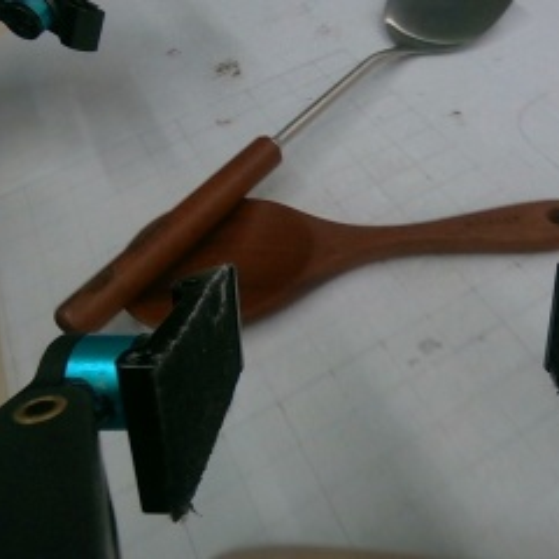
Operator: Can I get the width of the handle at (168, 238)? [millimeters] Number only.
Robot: 17
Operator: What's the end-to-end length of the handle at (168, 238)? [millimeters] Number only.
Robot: 123
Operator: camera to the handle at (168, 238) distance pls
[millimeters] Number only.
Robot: 220
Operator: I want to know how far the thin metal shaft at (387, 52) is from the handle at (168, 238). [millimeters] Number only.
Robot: 191
